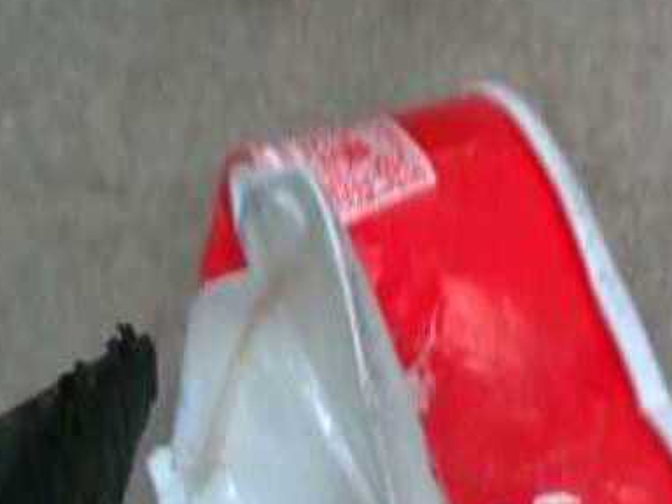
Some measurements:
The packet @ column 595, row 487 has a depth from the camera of 161 mm.
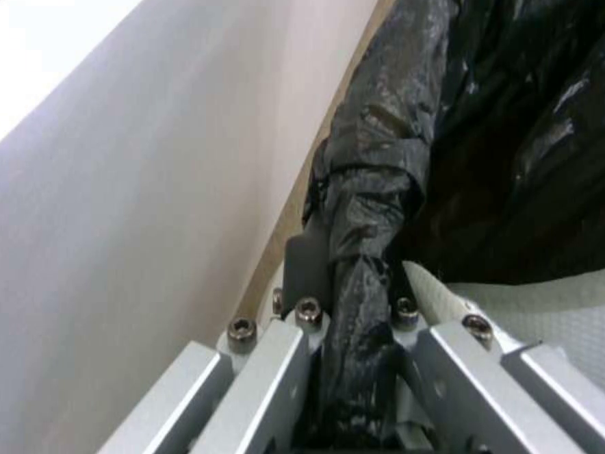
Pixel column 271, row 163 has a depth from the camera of 385 mm.
